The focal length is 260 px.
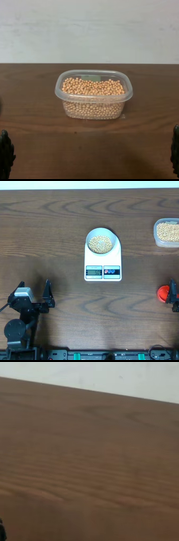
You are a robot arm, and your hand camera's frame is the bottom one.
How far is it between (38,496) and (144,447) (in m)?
0.198

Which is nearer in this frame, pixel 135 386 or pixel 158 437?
pixel 158 437

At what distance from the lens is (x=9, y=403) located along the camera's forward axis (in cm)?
50.6

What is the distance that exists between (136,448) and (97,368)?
24.5 cm

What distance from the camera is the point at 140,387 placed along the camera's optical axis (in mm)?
597

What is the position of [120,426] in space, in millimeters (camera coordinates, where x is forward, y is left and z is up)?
(485, -59, 48)

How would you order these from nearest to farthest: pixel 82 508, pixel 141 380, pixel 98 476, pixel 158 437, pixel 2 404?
pixel 82 508 → pixel 98 476 → pixel 158 437 → pixel 2 404 → pixel 141 380

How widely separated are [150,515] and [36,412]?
0.288 metres

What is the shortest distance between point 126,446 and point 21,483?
0.586 feet

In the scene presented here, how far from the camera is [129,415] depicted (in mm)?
522

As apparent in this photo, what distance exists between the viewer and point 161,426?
1.638 ft

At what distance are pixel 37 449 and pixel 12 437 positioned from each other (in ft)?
0.169

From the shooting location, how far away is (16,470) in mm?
360

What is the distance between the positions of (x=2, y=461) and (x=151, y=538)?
0.726 ft

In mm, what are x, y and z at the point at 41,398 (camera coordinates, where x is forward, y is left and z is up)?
(540, 96, 110)

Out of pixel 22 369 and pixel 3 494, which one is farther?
pixel 22 369

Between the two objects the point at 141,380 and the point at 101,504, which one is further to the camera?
the point at 141,380

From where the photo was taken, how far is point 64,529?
0.956 ft

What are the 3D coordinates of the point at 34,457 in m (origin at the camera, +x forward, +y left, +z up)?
(0.385, 0.077, -0.007)

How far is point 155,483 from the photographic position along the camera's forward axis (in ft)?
1.196

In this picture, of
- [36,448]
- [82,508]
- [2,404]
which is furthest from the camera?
[2,404]

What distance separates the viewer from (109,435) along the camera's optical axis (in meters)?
0.454

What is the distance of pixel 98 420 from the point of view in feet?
1.614
